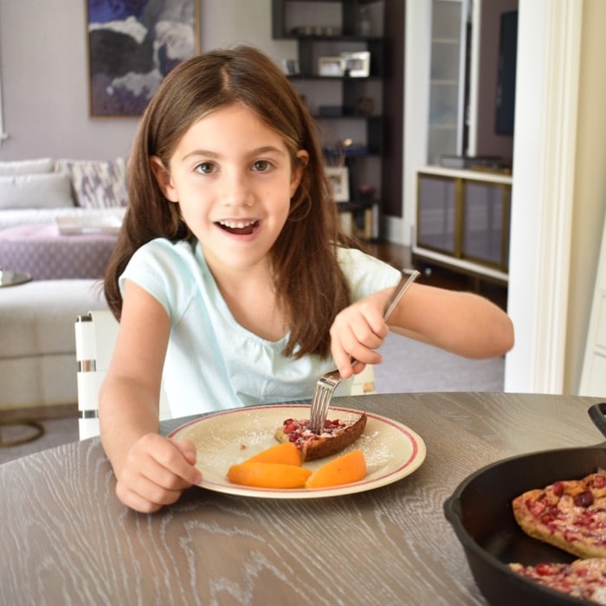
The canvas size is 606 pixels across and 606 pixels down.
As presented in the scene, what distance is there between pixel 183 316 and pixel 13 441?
1.91 m

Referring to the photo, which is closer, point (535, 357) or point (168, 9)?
point (535, 357)

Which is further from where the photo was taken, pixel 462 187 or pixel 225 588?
pixel 462 187

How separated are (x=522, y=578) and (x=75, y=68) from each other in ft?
23.6

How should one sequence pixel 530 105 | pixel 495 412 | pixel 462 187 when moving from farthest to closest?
pixel 462 187 > pixel 530 105 > pixel 495 412

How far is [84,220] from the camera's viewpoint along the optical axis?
14.9 ft

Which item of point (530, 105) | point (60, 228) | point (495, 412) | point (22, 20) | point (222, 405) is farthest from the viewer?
point (22, 20)

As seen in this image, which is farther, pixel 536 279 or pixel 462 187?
pixel 462 187

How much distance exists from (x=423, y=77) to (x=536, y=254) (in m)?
4.96

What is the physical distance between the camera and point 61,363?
10.3 feet

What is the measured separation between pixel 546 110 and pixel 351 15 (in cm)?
557

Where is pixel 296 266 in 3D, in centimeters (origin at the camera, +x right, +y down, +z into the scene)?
(-1, -6, 137)

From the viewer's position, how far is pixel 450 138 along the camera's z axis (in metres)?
7.56

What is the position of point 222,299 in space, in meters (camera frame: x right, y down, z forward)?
(-0.12, -0.01, 1.32)

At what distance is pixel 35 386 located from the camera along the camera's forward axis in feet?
10.2

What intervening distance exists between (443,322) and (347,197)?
6590 mm

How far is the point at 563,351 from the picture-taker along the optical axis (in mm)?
2643

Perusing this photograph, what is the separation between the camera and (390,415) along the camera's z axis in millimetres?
1055

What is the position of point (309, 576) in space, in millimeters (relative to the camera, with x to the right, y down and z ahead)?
(5, 209, 647)

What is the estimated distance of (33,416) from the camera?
326 cm

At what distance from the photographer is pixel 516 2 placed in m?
6.21

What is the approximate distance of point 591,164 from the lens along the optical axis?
8.39 ft

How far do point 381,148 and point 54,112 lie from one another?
2917 mm
